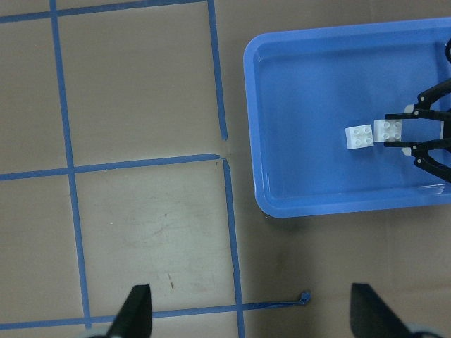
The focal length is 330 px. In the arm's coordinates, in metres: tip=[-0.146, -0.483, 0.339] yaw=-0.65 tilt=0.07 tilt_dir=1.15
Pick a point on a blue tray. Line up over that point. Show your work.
Blue tray: pixel (317, 82)
Where the gripper would land: (239, 198)
Error right in the image ~ 0.122 m
Error up in the image ~ 0.177 m
Image right, in the arm's axes = (cos(yaw), sin(yaw)) = (cos(-0.65), sin(-0.65)) = (0.796, -0.605)
Image up, in the arm's axes = (-sin(yaw), cos(yaw)) = (0.605, 0.796)
Move = error right * image right + error up * image up = 0.122 * (0.796, -0.605) + 0.177 * (0.605, 0.796) = (0.204, 0.067) m
Goal = tip + move = (-0.146, -0.483) + (0.204, 0.067) = (0.058, -0.416) m
Length of the move = sqrt(0.204**2 + 0.067**2) = 0.215 m
Lined up before the move (within 0.02 m)? 0.215 >= 0.02, so no
